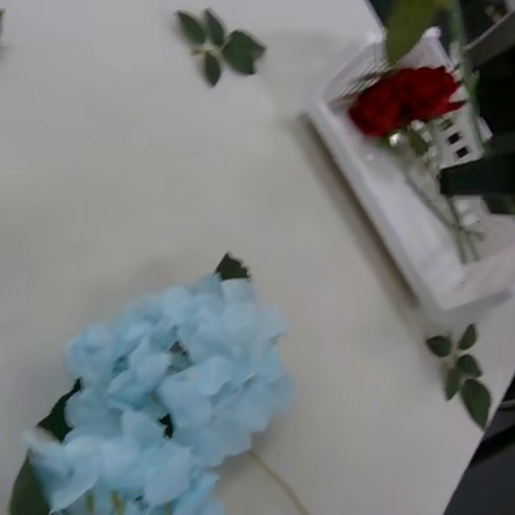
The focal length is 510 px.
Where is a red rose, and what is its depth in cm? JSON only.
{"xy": [395, 100], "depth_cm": 69.5}
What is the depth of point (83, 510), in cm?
26.6
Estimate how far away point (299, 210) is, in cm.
59.6
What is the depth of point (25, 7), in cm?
45.2
